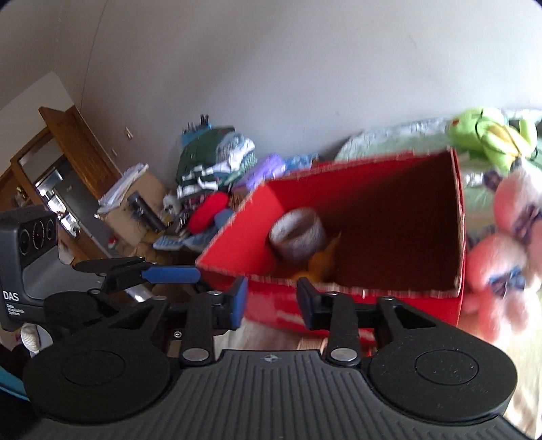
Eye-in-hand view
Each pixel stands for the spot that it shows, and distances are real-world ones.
* **spatial distance the spot at (163, 139) to the spot at (375, 179):** 139.3 cm
* **viewer distance to the spot at (82, 124):** 190.8 cm
* **measured depth of the spot at (414, 155):** 26.1 cm
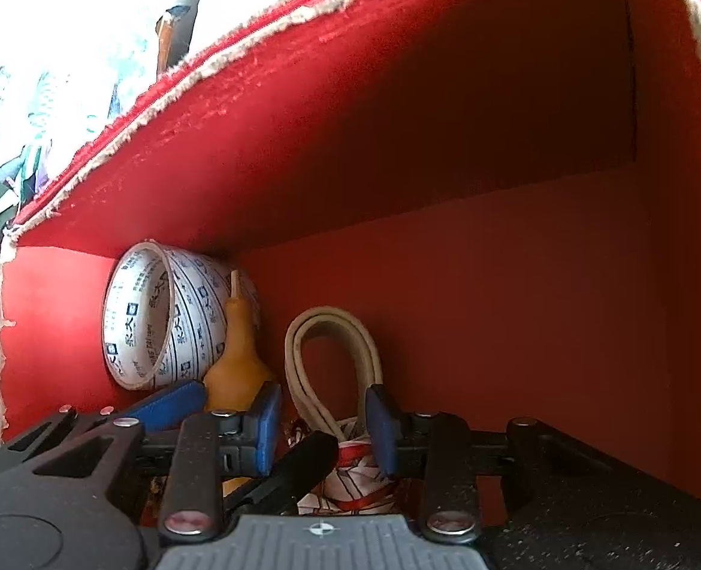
* **spatial distance the spot at (162, 335) to the spot at (384, 62):** 25.7 cm
* **viewer distance to the spot at (242, 434):** 9.4 cm
* **measured depth of the spot at (12, 214):** 54.4 cm
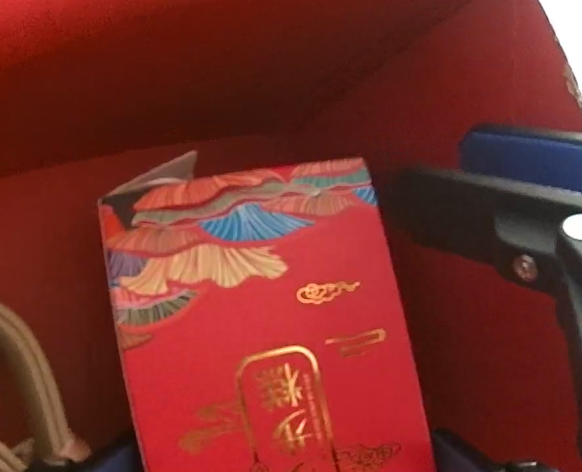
* **spatial distance the spot at (260, 226) to the spot at (544, 19):** 10.7 cm
* **viewer distance to the spot at (544, 19):** 12.6 cm
* **measured depth of the spot at (156, 147):** 19.5 cm
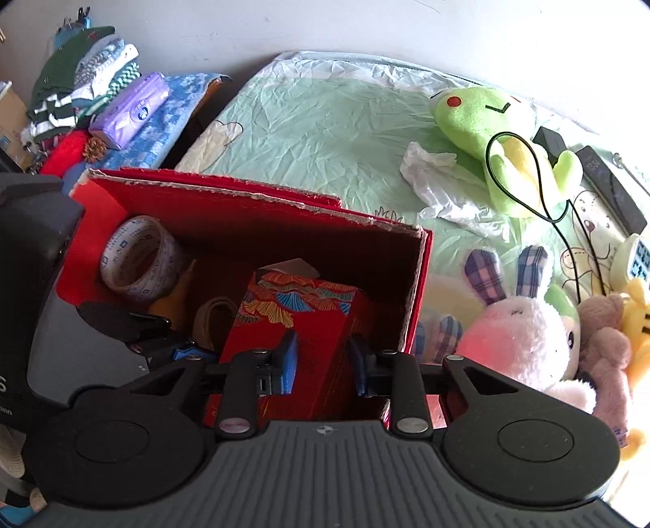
* **spatial distance the spot at (434, 324) to the spot at (265, 380):** 21.1 cm
* **viewer distance to the spot at (265, 380):** 8.9 cm
* **measured depth of the spot at (114, 237):** 27.0 cm
